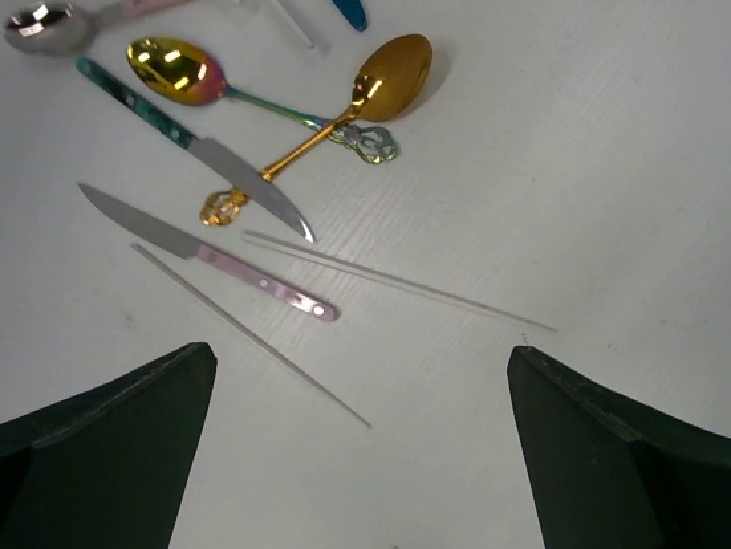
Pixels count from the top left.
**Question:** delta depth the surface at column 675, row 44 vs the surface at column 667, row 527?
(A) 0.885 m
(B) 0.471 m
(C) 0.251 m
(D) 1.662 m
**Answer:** (C) 0.251 m

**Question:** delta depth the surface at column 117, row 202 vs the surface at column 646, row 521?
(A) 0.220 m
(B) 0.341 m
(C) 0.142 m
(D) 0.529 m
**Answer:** (B) 0.341 m

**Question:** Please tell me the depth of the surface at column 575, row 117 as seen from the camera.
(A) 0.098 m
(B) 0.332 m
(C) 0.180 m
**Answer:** (B) 0.332 m

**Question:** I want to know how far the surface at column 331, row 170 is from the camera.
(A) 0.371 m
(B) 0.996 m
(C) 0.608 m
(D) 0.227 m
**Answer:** (A) 0.371 m

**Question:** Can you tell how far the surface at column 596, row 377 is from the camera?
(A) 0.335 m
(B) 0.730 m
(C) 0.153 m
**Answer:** (A) 0.335 m

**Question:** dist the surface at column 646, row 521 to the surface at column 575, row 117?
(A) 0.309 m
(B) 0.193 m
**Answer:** (A) 0.309 m

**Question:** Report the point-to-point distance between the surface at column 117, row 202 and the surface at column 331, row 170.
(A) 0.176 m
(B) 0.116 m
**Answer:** (A) 0.176 m

